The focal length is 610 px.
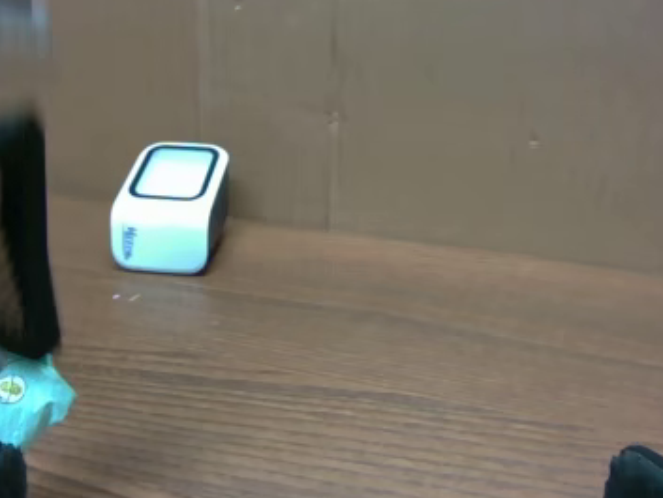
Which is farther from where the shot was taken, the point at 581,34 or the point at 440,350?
the point at 581,34

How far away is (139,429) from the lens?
366 millimetres

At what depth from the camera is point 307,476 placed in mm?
338

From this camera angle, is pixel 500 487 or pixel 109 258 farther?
pixel 109 258

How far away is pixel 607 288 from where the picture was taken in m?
0.56

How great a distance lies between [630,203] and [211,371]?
408mm

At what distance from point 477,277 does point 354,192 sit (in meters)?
0.16

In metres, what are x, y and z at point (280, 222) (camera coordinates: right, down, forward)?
(-0.056, -0.029, 0.668)

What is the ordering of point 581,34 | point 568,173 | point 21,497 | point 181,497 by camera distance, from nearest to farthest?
1. point 21,497
2. point 181,497
3. point 581,34
4. point 568,173

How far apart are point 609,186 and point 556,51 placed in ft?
0.44

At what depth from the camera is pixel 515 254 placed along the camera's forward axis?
0.62 m

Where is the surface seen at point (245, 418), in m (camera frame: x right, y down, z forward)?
(-0.054, 0.106, 0.379)

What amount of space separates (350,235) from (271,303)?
0.531 feet

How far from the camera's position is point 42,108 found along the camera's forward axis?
69.9 centimetres

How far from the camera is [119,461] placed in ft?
1.12

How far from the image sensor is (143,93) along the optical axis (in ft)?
2.15

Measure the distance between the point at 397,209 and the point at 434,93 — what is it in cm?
12.3

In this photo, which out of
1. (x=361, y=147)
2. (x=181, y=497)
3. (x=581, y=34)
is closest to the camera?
(x=181, y=497)

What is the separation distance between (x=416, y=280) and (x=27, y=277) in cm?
41.5

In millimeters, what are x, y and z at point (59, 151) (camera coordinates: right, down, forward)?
(-325, -116, 717)

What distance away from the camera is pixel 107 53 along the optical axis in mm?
649

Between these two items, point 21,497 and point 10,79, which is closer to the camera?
point 21,497

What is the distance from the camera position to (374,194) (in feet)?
2.07
